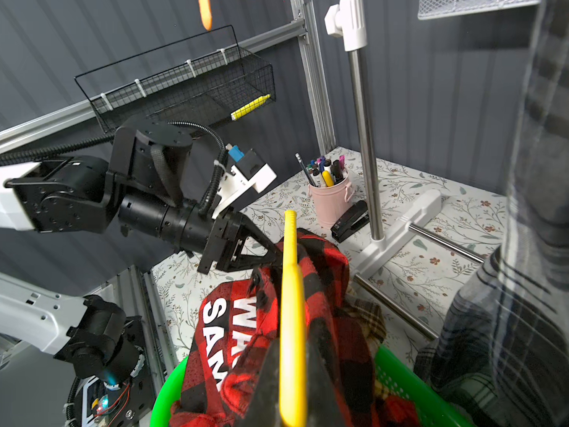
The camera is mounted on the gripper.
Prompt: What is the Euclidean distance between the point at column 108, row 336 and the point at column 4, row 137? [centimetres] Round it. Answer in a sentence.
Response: A string stretched from the point at column 108, row 336 to the point at column 4, row 137 would measure 43 centimetres.

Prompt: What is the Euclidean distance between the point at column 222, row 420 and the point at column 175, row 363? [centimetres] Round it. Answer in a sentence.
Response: A string stretched from the point at column 222, row 420 to the point at column 175, row 363 would measure 25 centimetres.

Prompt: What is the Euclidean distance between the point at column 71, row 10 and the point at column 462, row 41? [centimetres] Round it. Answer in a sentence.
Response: A string stretched from the point at column 71, row 10 to the point at column 462, row 41 would measure 76 centimetres.

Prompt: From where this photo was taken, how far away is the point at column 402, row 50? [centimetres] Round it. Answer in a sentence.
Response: The point at column 402, row 50 is at a depth of 57 centimetres.

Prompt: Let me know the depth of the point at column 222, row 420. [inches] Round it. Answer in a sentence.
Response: Looking through the camera, the point at column 222, row 420 is about 11 inches away.

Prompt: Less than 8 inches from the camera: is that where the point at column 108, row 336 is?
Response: No

